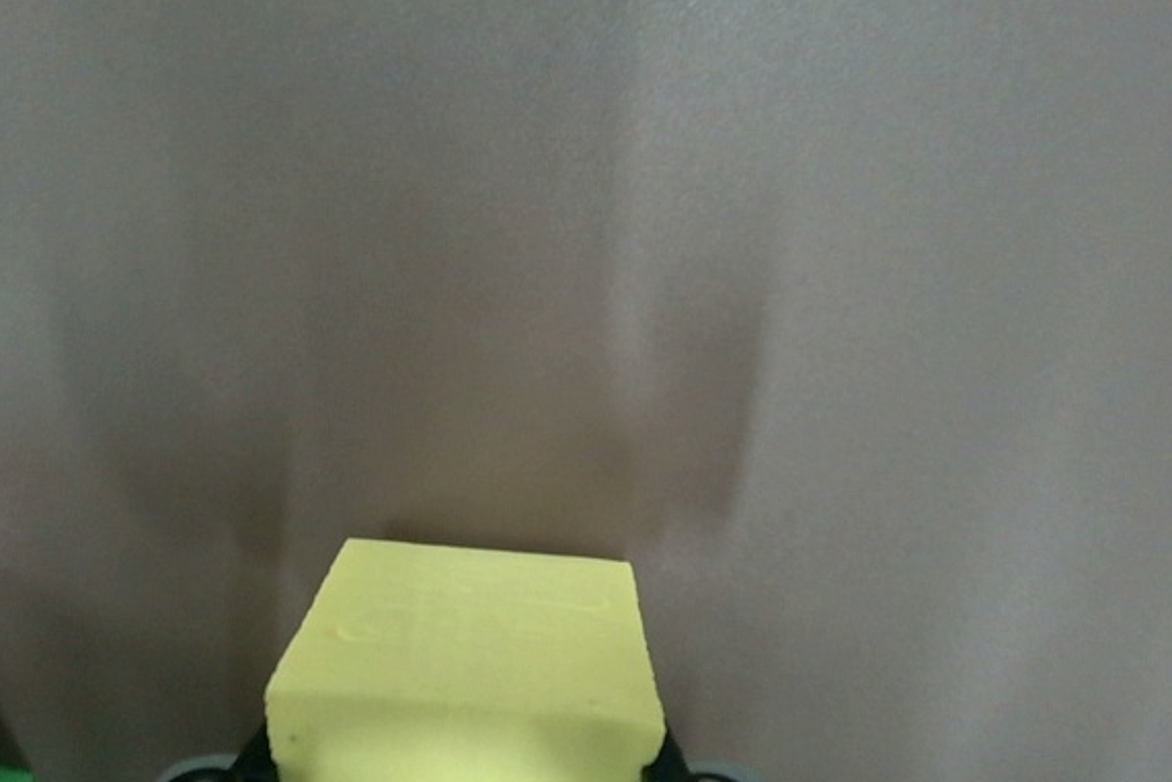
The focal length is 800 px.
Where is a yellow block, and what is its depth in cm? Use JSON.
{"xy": [466, 723], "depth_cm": 11.6}
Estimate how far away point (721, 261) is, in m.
0.158
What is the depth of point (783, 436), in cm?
16.8
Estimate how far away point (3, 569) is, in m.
0.186
